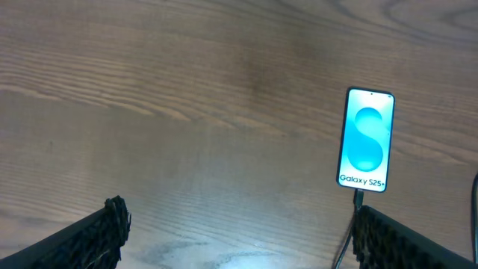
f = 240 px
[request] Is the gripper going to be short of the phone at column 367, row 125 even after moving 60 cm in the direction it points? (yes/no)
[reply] no
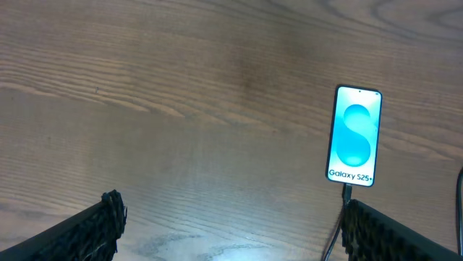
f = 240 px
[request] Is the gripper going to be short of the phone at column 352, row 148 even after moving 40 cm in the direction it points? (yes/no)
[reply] no
